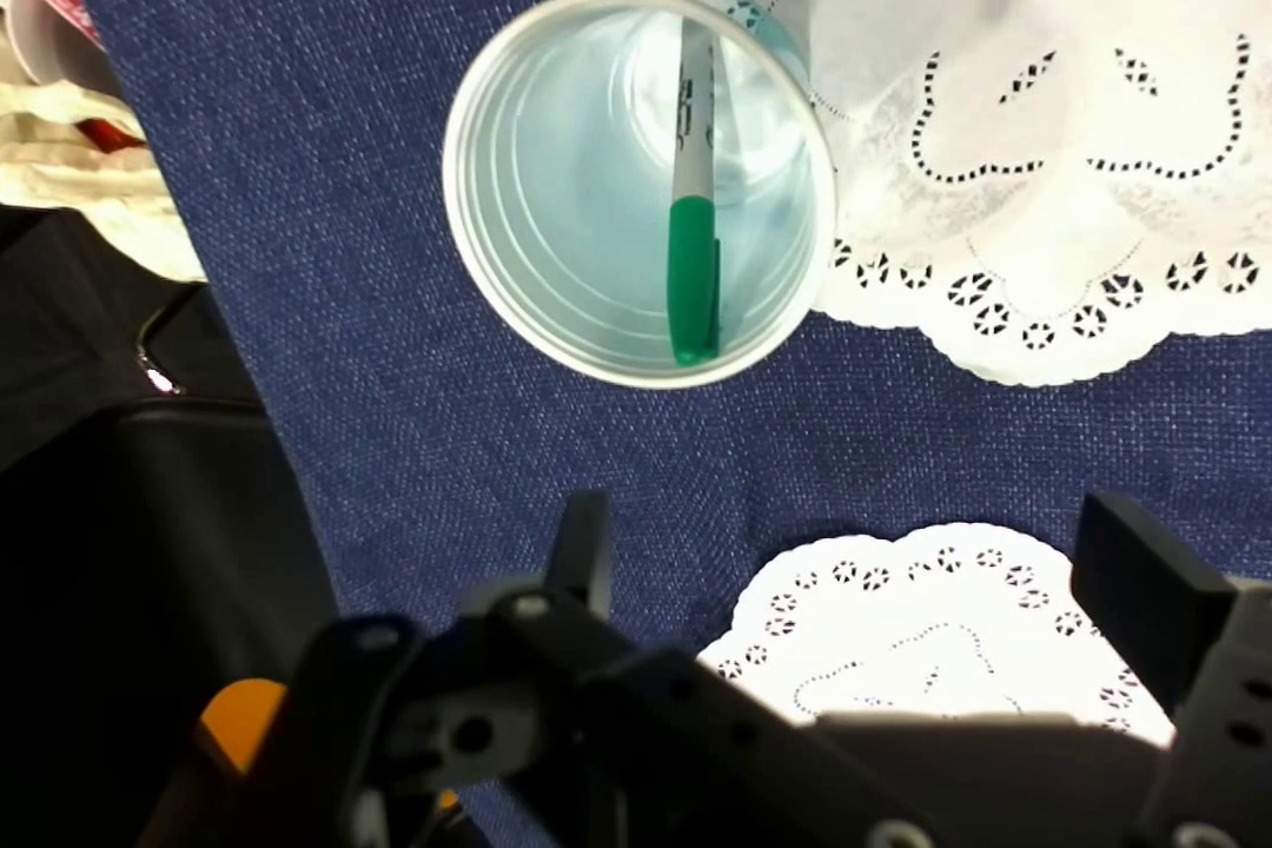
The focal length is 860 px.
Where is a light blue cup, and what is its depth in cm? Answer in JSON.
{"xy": [558, 237], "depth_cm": 24.6}
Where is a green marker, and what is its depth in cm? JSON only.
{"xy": [694, 194], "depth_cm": 24.6}
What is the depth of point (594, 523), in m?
0.141
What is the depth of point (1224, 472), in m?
0.340
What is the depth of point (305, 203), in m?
0.358
